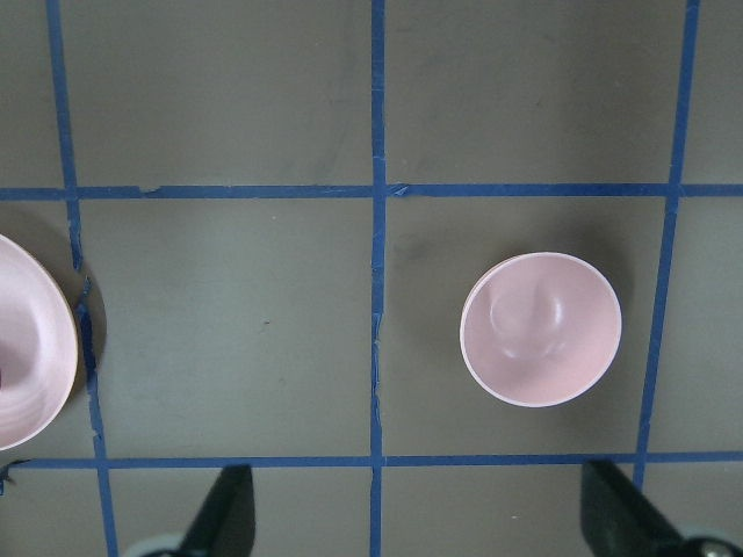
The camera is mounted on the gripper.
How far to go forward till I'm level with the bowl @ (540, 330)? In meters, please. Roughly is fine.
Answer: 0.29 m forward.
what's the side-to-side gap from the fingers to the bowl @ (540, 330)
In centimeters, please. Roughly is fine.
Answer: Just about 12 cm right.
